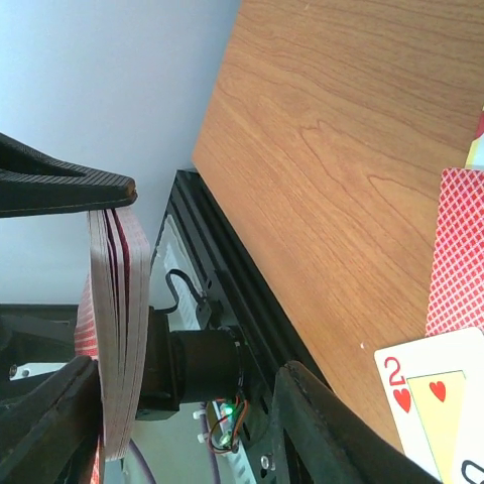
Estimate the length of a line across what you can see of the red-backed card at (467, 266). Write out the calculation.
Real size ~ 6.9 cm
Endpoints: (467, 170), (467, 326)
Size in the image = 326 - 170 = 156 px
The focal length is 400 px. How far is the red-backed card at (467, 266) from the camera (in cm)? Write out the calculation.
Depth = focal length * real size / size in the image = 400 * 6.9 / 156 = 17.7 cm
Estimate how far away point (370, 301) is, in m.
0.23
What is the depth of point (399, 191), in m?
0.22
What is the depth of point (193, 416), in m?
0.45
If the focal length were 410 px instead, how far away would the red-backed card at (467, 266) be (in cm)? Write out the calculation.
Depth = focal length * real size / size in the image = 410 * 6.9 / 156 = 18.1 cm
